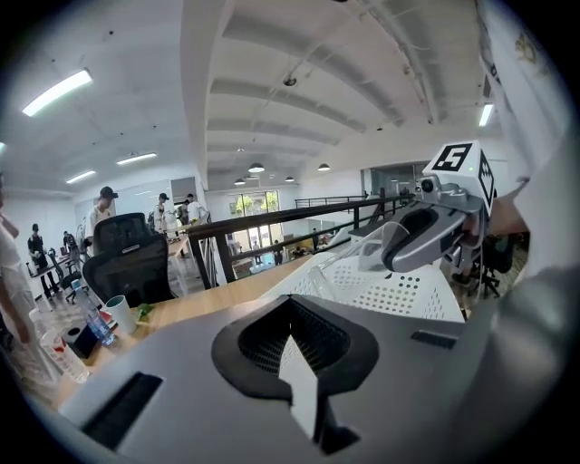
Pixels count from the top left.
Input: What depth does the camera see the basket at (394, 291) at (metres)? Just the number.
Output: 0.221
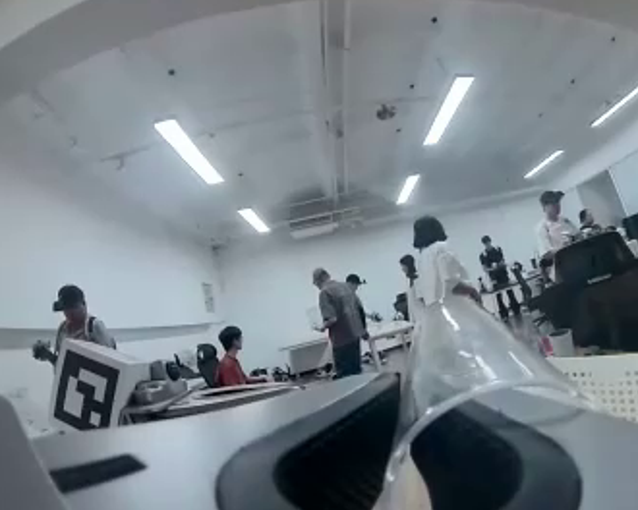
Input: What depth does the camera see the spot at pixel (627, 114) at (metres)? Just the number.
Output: 2.630
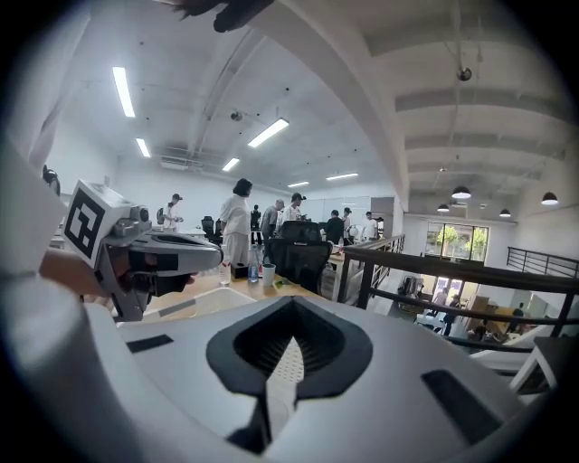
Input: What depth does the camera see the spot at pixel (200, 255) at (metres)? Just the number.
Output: 0.134
